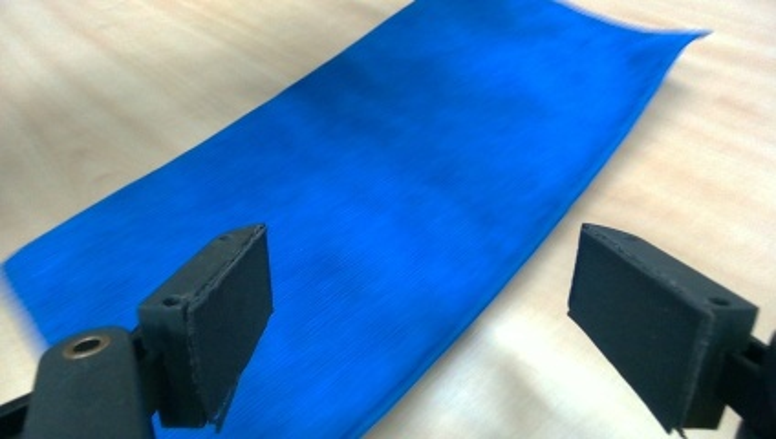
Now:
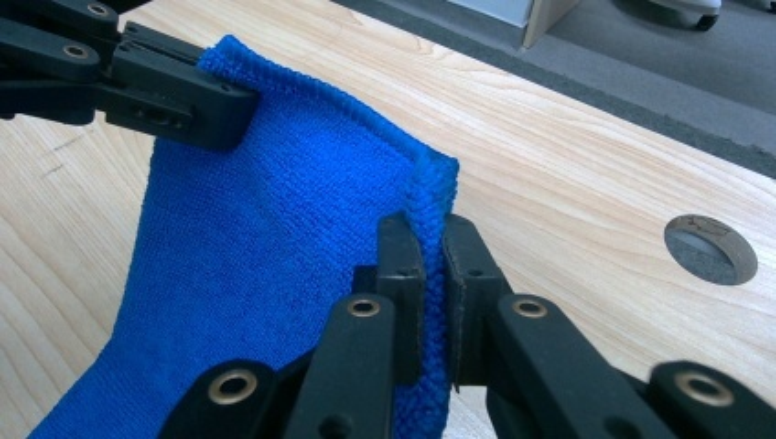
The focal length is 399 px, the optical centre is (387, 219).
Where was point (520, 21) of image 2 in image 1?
out of view
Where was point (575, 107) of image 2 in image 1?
out of view
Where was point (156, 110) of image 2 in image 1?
moved
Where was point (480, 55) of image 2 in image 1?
out of view
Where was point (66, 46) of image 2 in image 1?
out of view
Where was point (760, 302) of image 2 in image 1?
out of view
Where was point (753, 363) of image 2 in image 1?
out of view
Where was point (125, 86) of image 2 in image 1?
moved
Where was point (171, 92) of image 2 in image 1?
moved
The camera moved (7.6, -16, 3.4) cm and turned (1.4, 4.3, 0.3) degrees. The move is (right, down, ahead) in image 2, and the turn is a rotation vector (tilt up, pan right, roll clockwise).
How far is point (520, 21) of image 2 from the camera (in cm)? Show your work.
Match in image 1: out of view, so can't triangulate
Depth ≈ 132.7 cm
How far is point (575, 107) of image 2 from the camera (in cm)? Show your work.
Match in image 1: out of view, so can't triangulate
Depth ≈ 31.5 cm
